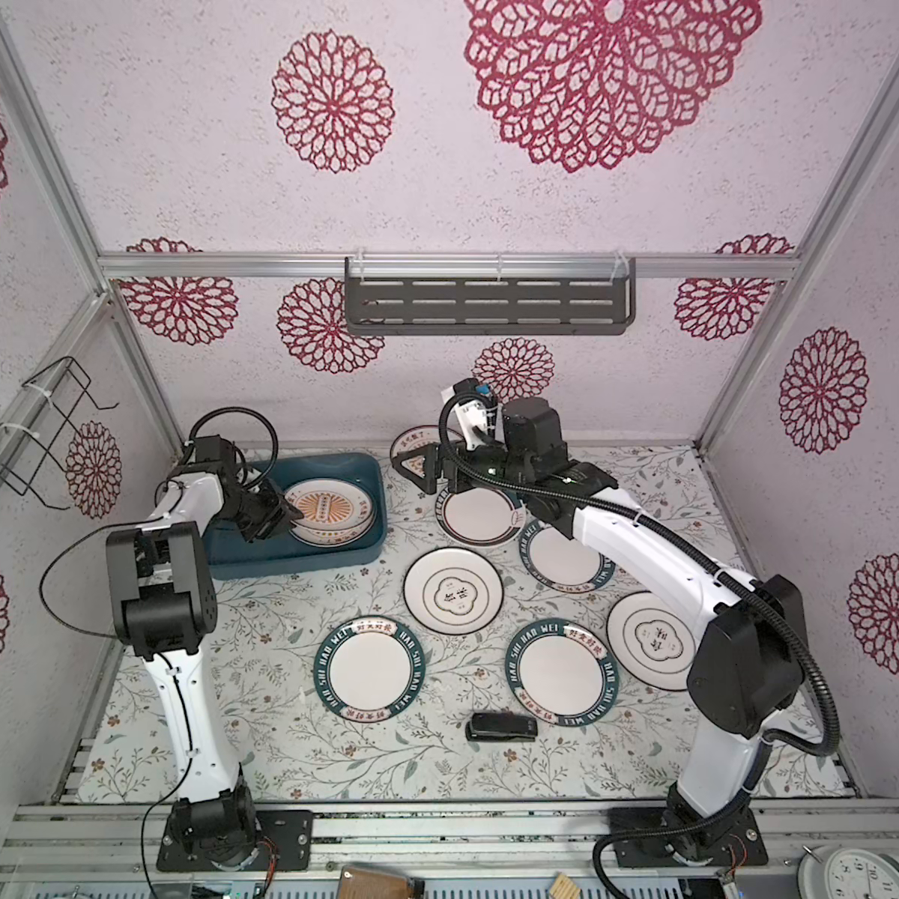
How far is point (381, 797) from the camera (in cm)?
79.3
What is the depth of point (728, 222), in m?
0.917
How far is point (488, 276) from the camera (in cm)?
95.2
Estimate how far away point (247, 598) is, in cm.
100.2
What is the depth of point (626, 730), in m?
0.852
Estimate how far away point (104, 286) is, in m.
0.962
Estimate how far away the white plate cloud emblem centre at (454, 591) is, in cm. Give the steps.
True size ≈ 18.6 cm
Endpoints: (401, 591), (506, 591)
Size in the image = 506 - 401 = 105 px
Focal length ≈ 560 px
Distance = focal length * true size / size in the image = 560 * 18.6 / 105 = 99.2 cm
